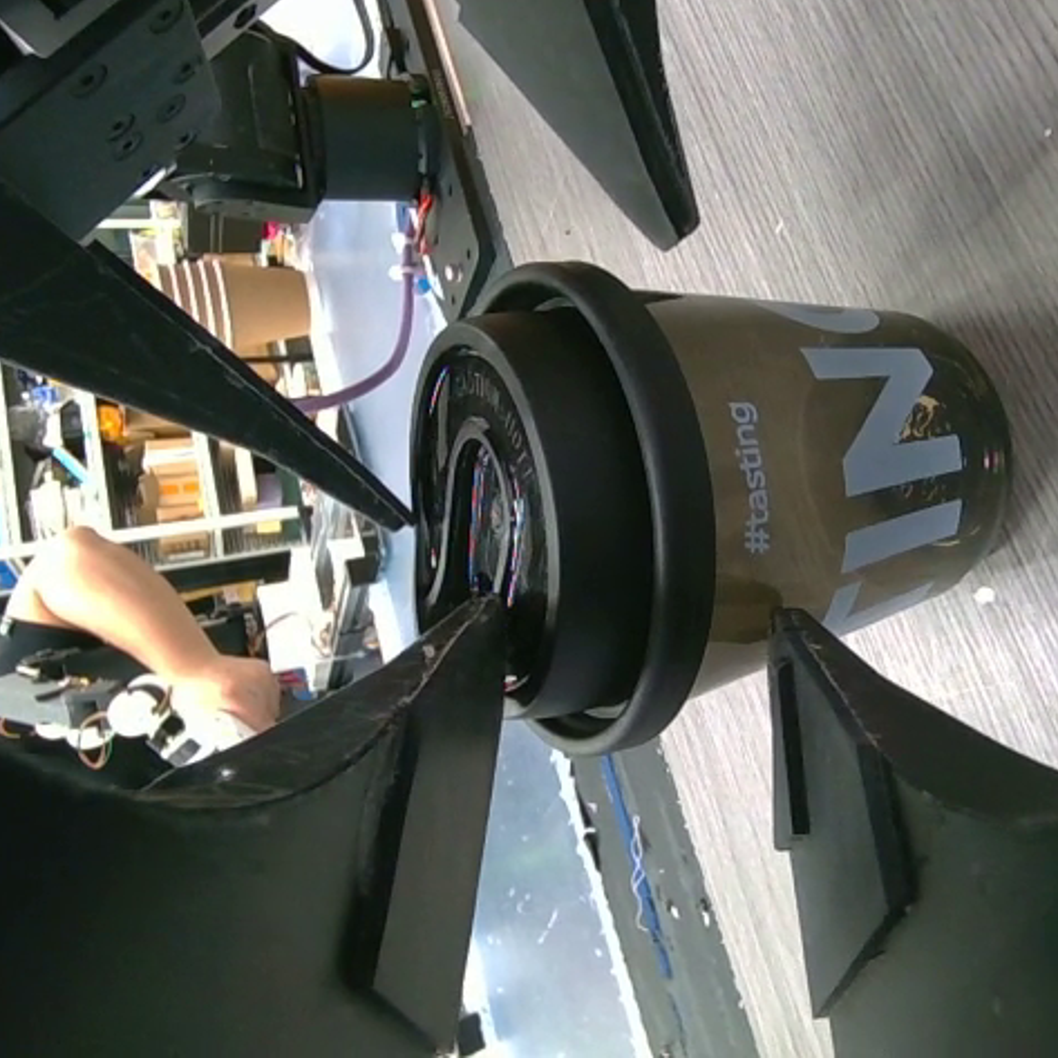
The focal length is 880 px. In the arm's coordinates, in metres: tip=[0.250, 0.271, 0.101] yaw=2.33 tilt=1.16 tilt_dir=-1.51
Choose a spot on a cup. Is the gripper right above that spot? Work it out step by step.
Cup: at (647, 466)
Where the gripper would land: (928, 568)
Error right in the picture ≈ 0.015 m, after correcting for the viewing angle (in raw pixels, the point is left of the landing spot)
Error up in the picture ≈ 0.030 m
Picture right, in the arm's axes = (cos(yaw), sin(yaw)) = (cos(2.33), sin(2.33)) = (-0.688, 0.725)
Picture up, in the arm's axes = (-sin(yaw), cos(yaw)) = (-0.725, -0.688)
Move = error right × picture right + error up × picture up = 0.015 × (-0.688, 0.725) + 0.030 × (-0.725, -0.688) = (-0.032, -0.010) m
Target = tip + move = (0.250, 0.271) + (-0.032, -0.010) = (0.218, 0.261) m
Length of the move = √((-0.032)² + (-0.010)²) = 0.034 m
Lined up (within 0.02 m)? 0.034 ≥ 0.02, so no
